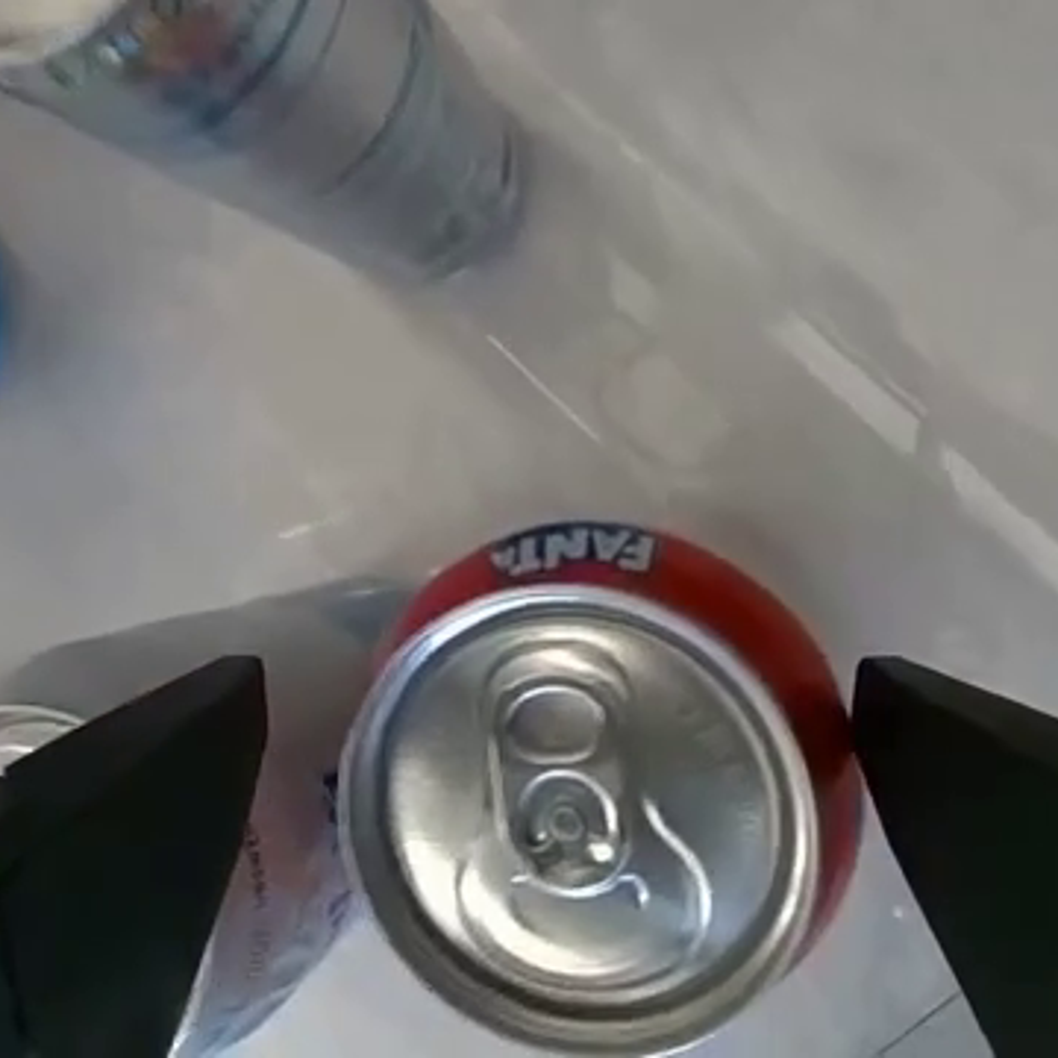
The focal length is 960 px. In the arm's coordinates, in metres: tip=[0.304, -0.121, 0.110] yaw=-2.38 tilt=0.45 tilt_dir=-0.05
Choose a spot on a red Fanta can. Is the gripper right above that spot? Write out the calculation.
Red Fanta can: pixel (586, 780)
Where the gripper would land: (574, 702)
Gap right in the picture ≈ 0.001 m
Gap up in the picture ≈ -0.009 m
Picture right, in the arm's axes = (cos(yaw), sin(yaw)) = (cos(-2.38), sin(-2.38)) = (-0.724, -0.690)
Picture up, in the arm's axes = (-sin(yaw), cos(yaw)) = (0.690, -0.724)
Move = gap right * picture right + gap up * picture up = 0.001 * (-0.724, -0.690) + (-0.009) * (0.690, -0.724) = (-0.007, 0.006) m
Goal = tip + move = (0.304, -0.121) + (-0.007, 0.006) = (0.297, -0.115) m
Distance to move = sqrt((-0.007)^2 + 0.006^2) = 0.009 m
Lined up (within 0.02 m)? 0.009 < 0.02, so yes
